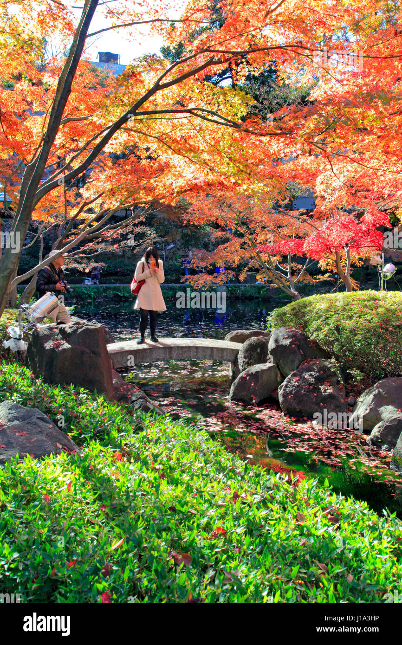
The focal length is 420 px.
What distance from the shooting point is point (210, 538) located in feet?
7.76

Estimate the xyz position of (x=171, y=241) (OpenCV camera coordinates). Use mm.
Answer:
(-2120, -5860, 30500)

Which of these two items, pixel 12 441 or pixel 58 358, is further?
pixel 58 358

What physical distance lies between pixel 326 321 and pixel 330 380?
114 cm

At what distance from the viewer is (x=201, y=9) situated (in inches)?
223

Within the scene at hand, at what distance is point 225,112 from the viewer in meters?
6.47

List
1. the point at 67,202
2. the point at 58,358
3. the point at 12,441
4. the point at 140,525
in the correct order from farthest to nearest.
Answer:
1. the point at 67,202
2. the point at 58,358
3. the point at 12,441
4. the point at 140,525

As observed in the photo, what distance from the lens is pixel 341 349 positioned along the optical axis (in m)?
7.43

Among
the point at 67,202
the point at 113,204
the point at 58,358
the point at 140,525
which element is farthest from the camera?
the point at 67,202

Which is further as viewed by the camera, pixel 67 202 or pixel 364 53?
pixel 67 202

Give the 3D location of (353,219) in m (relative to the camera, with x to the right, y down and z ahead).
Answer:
(3.79, -2.57, 10.56)

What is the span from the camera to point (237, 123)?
5.62m

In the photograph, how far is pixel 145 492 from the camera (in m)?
2.82

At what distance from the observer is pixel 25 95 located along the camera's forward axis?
9477 millimetres

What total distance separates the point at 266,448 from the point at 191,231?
2483cm

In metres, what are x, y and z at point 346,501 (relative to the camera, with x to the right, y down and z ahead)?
(1.13, 1.40, 3.31)

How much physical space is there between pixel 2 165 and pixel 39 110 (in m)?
3.22

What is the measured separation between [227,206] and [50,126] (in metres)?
9.69

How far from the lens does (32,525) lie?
89.2 inches

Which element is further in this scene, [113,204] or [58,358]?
[113,204]

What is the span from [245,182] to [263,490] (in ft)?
15.7

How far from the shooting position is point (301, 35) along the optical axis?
5430 mm

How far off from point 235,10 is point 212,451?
552 cm
